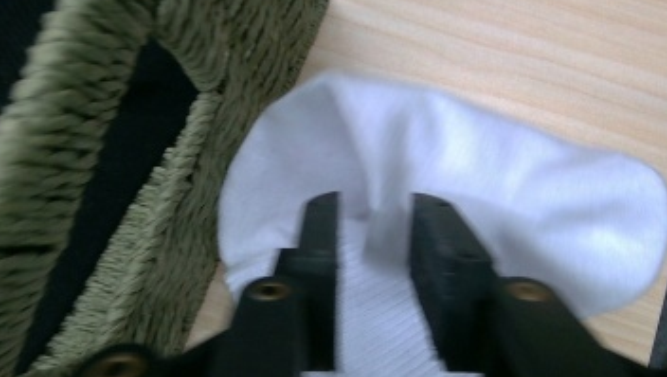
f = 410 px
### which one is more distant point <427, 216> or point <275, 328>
Point <427, 216>

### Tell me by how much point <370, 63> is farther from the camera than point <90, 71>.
11.7 cm

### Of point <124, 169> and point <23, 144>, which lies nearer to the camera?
Point <23, 144>

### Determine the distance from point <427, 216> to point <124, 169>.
14.7 cm

